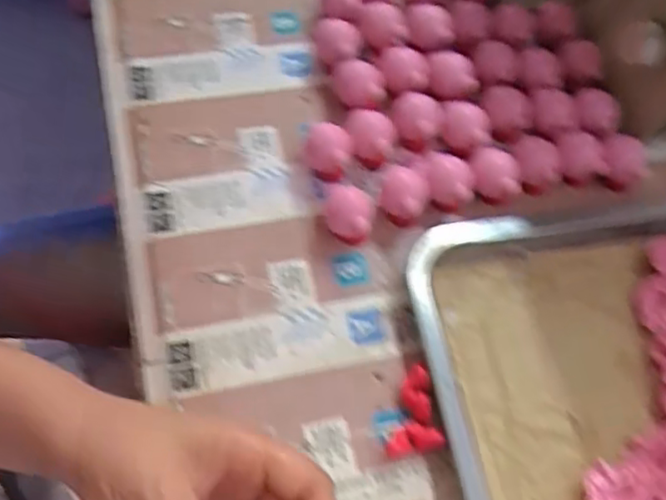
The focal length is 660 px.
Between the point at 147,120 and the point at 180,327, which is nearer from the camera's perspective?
the point at 180,327

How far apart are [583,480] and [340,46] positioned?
0.969ft

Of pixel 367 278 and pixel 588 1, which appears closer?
pixel 367 278

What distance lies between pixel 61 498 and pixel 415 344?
22.3cm

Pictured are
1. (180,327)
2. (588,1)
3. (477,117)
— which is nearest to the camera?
(180,327)

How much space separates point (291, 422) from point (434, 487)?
8.3 cm

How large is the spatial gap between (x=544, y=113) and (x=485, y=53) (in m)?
0.054

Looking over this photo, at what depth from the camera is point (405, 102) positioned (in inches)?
16.63

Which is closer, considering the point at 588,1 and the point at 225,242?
the point at 225,242

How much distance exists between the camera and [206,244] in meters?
0.396

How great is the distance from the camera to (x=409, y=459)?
354mm

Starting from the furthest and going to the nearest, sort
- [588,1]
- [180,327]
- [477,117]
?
[588,1]
[477,117]
[180,327]

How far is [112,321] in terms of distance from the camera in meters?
0.635

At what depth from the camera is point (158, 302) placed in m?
0.376

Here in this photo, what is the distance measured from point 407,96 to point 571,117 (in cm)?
11.2

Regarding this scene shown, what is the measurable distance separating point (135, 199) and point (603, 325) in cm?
29.4

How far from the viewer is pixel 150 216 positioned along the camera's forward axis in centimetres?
40.4

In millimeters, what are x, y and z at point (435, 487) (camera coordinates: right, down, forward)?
(54, 126, 353)

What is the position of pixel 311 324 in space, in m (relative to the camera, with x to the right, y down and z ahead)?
(-0.012, 0.043, 0.385)

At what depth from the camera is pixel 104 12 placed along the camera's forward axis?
0.474m

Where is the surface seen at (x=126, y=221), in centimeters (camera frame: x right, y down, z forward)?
(-12.7, -1.8, 40.6)

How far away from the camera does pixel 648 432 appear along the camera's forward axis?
14.54 inches

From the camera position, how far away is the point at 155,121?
0.432 metres
